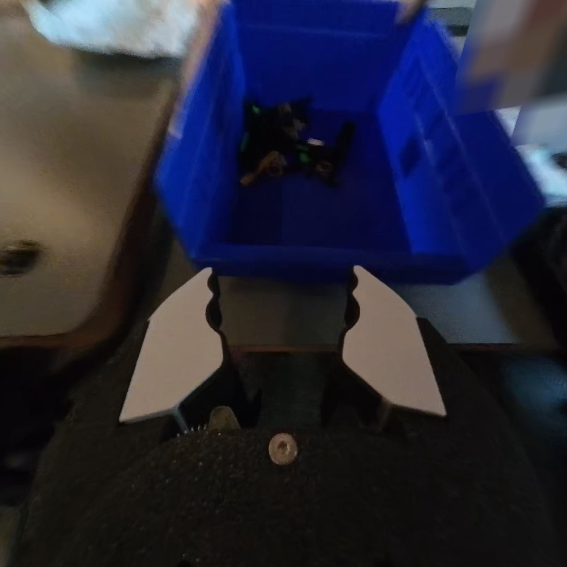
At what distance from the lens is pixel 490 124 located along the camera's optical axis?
0.544 feet

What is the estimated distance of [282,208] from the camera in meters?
0.254

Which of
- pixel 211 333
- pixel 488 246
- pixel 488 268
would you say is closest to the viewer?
pixel 211 333

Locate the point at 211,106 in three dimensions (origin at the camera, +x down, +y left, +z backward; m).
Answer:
(-0.148, 0.060, -0.198)

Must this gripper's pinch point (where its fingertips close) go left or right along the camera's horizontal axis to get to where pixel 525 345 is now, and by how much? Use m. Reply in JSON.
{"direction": "right", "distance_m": 0.198}

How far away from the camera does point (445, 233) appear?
19.5 cm

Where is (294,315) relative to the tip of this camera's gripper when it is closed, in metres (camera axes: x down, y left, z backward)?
(0.037, -0.009, -0.065)

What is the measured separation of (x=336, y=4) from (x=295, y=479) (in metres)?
0.390

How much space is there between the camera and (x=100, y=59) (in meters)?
0.344

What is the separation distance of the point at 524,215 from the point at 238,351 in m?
0.215

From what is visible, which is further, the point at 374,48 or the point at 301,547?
the point at 374,48

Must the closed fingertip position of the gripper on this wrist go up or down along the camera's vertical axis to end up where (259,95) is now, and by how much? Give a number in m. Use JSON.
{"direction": "up", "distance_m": 0.243}

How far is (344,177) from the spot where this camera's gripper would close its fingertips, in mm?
189

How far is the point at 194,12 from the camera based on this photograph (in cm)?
39.6

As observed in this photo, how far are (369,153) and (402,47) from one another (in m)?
0.115

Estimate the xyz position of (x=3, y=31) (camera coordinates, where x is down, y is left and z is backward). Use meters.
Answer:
(-0.423, 0.469, -0.399)

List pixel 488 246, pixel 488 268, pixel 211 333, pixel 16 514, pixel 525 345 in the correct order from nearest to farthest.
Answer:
pixel 211 333 → pixel 488 246 → pixel 525 345 → pixel 488 268 → pixel 16 514

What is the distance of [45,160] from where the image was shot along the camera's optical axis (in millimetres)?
249

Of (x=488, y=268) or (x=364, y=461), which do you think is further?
(x=488, y=268)

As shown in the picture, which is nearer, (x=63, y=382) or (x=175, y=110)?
(x=175, y=110)

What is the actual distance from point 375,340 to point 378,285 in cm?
3.5

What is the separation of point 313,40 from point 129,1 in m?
0.373

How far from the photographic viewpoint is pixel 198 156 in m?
0.173

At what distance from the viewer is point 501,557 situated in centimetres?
3.7

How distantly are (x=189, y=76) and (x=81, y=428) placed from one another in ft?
1.411

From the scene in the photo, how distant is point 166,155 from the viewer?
0.138 metres

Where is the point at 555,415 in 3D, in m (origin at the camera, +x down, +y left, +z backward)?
(0.113, -0.233, -0.204)
